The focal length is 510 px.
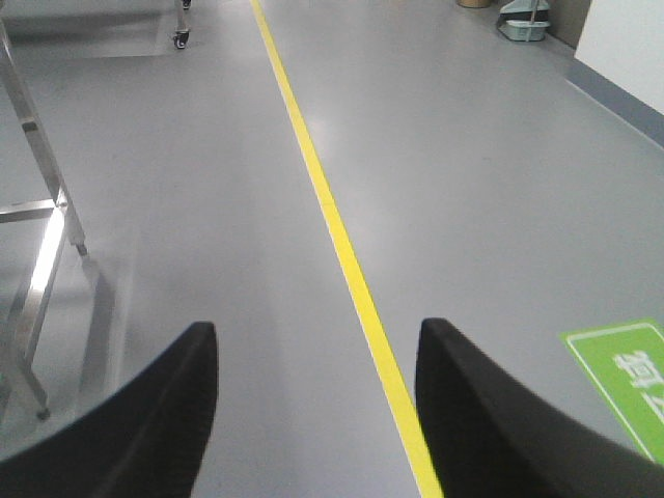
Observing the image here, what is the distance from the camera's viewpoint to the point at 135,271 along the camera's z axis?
5.444 feet

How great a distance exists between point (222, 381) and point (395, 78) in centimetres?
193.4

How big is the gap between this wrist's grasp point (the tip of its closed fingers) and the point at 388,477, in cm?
102.0

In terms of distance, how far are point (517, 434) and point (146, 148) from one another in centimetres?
234.3

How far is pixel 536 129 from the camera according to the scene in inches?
86.46

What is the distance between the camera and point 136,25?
137.27 inches

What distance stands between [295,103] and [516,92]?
1064 mm

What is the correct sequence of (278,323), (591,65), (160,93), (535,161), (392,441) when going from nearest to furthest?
(392,441) → (278,323) → (535,161) → (591,65) → (160,93)

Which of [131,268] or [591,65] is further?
[591,65]

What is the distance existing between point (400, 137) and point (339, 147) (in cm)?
26.8

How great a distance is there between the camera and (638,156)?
201.5cm

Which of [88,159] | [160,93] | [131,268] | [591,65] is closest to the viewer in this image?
[131,268]

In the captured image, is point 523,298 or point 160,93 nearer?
point 523,298

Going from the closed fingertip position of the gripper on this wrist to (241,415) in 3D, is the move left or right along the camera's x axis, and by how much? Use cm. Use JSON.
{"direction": "left", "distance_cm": 16.8}

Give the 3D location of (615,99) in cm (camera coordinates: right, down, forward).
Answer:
(130.9, -56.3, 229.2)

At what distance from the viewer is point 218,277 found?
1.439 m

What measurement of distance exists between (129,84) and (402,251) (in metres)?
1.935

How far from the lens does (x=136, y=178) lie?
2.068m

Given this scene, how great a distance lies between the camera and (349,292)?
1.409m

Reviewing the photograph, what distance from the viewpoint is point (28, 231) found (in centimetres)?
180.6

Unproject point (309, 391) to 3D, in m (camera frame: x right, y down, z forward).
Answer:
(-0.023, 0.374, 1.162)

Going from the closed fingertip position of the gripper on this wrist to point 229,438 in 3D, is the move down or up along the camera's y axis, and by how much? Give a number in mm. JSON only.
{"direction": "down", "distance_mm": 408}

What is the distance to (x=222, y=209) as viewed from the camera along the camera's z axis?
169.5cm

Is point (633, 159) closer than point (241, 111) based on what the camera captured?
Yes

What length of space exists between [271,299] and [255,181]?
0.607m

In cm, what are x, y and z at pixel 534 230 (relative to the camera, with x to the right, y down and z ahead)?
(68.4, 1.5, 164.3)

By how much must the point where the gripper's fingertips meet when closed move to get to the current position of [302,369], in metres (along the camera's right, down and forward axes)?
(-0.041, 0.308, 1.087)
